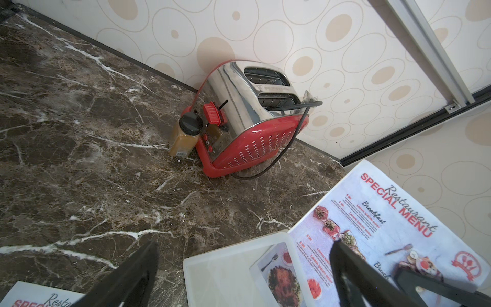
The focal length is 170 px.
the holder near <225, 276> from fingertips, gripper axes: left by 25 millimeters; down by 167 millimeters; forward by 80 millimeters
